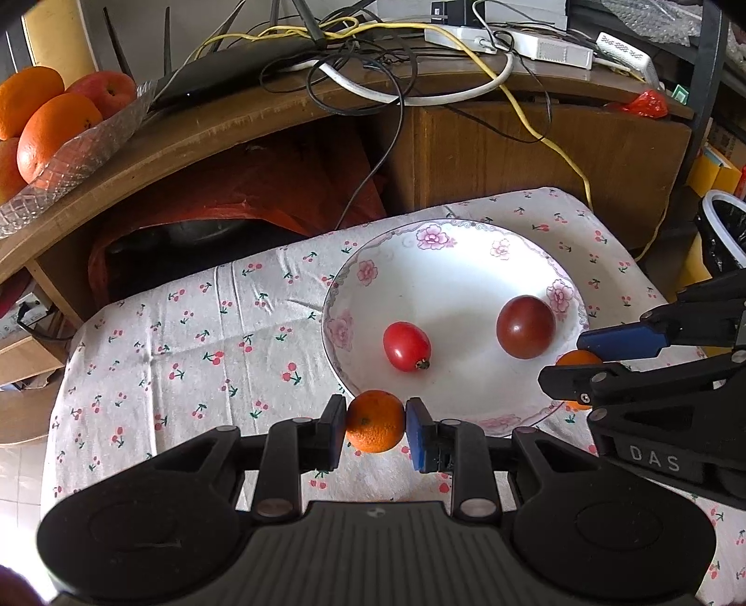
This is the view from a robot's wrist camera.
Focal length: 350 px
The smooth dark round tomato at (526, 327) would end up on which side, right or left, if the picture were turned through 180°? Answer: Left.
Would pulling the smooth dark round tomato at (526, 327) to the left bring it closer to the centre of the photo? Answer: Yes.
